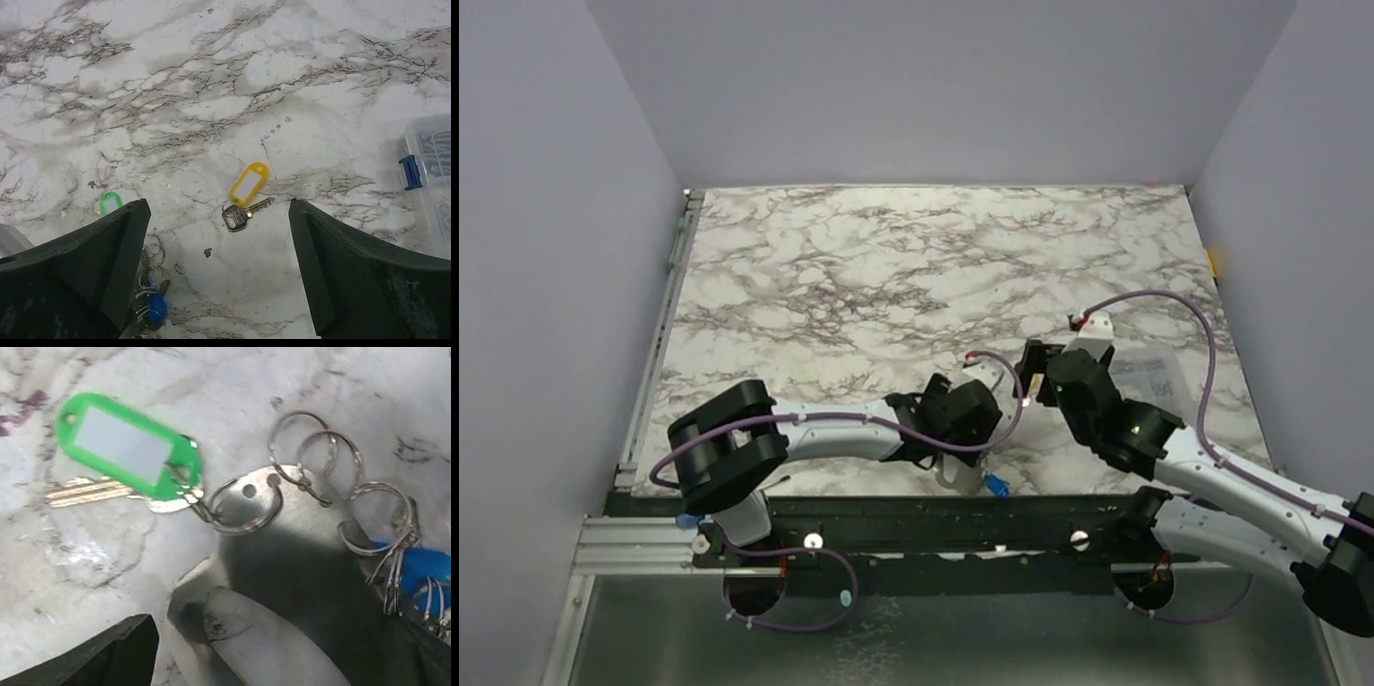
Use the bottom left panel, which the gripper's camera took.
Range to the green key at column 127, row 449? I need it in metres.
0.164 m
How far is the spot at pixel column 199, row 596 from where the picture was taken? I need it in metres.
0.166 m
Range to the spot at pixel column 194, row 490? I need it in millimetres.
163 mm
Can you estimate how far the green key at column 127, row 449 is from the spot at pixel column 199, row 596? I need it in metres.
0.054 m
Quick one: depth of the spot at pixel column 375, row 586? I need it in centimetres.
15.6 cm
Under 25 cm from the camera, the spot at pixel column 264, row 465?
yes
